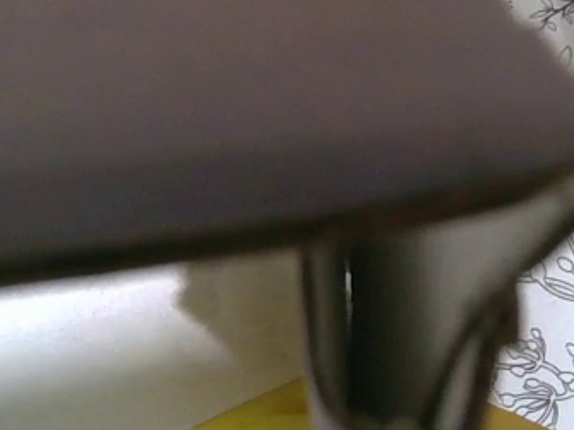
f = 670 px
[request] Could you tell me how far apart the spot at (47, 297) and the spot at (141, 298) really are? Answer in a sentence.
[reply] A string stretched from the spot at (47, 297) to the spot at (141, 298) would measure 1.8 cm.
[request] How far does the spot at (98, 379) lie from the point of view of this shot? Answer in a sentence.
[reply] Looking through the camera, the spot at (98, 379) is about 14.2 cm away.
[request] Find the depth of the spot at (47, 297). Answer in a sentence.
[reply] Relative to the camera, the spot at (47, 297) sits at a depth of 13.9 cm.
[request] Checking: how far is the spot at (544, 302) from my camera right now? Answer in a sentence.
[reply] Along the camera's viewing axis, the spot at (544, 302) is 15.5 cm out.
